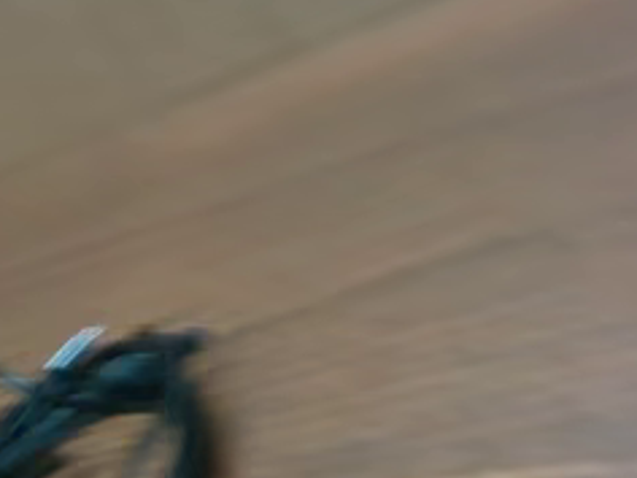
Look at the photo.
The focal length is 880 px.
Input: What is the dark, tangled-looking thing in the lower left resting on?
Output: A brown, wood-like surface.
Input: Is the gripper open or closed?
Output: That can't be told, because no gripper fingers can be clearly made out in the photo.
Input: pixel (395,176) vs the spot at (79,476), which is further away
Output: pixel (395,176)
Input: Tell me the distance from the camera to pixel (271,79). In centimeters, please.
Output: 60.8 centimeters
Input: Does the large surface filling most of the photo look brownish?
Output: Yes, it does.
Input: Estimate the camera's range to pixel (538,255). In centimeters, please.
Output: 36.4 centimeters
